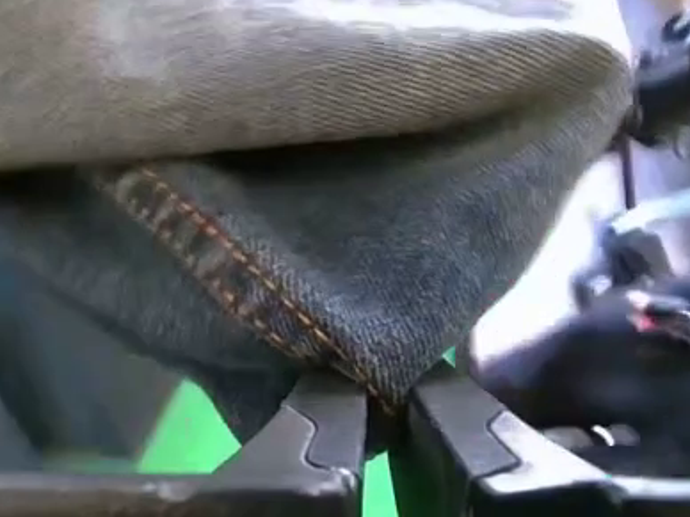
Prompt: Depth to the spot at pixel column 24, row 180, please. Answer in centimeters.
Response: 12.8 cm

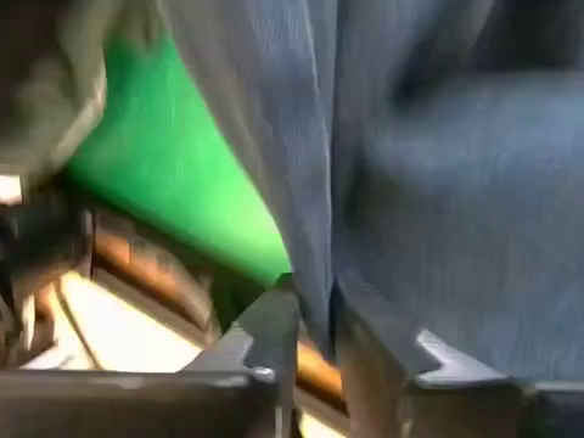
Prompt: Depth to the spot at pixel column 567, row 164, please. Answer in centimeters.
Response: 17.3 cm

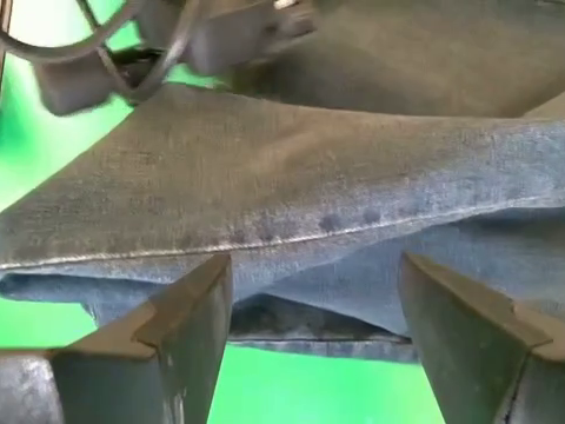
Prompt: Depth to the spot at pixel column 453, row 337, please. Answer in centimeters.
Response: 7.9 cm

